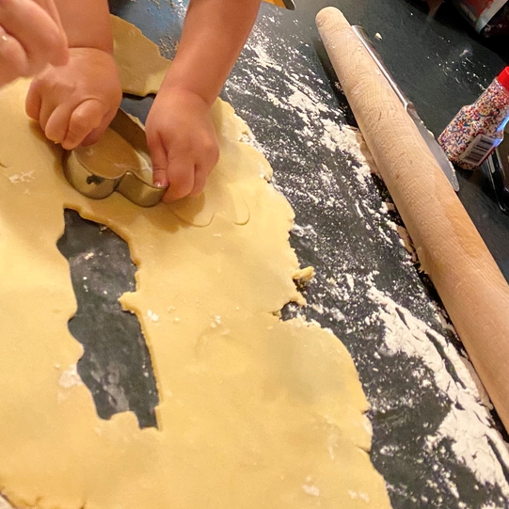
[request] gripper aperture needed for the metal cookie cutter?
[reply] around 72 mm
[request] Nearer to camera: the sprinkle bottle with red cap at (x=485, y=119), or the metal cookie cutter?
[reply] the metal cookie cutter
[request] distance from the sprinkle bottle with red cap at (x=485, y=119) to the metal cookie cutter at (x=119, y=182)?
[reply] around 350 mm
